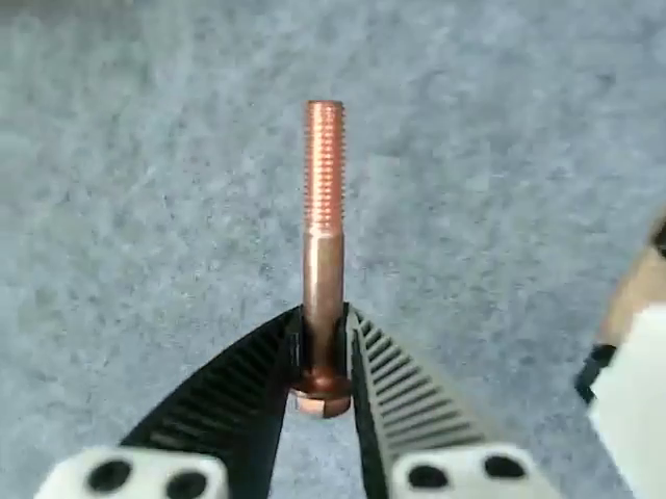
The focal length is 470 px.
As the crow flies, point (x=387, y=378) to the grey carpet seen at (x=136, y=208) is 109mm.
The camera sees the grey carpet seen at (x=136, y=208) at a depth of 161mm.
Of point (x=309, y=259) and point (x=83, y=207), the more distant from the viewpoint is point (x=83, y=207).
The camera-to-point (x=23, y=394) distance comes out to 199mm.
